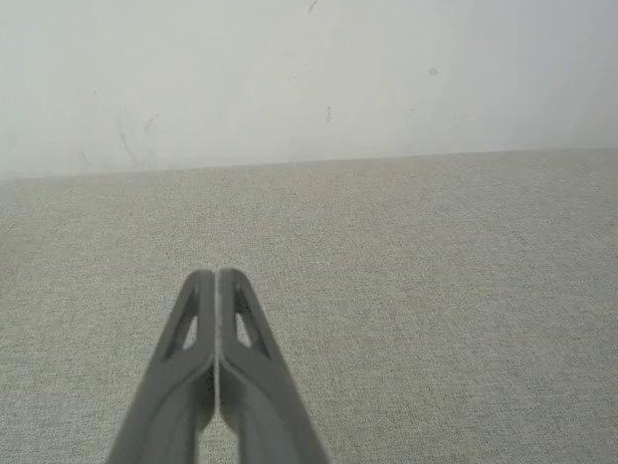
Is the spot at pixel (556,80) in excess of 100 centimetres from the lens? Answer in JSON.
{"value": false}
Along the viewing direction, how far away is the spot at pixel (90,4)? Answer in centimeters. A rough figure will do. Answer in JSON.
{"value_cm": 53}
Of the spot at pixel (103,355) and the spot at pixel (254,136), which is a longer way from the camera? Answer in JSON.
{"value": "spot at pixel (254,136)"}
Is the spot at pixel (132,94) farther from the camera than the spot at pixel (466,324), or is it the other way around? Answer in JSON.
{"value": "spot at pixel (132,94)"}
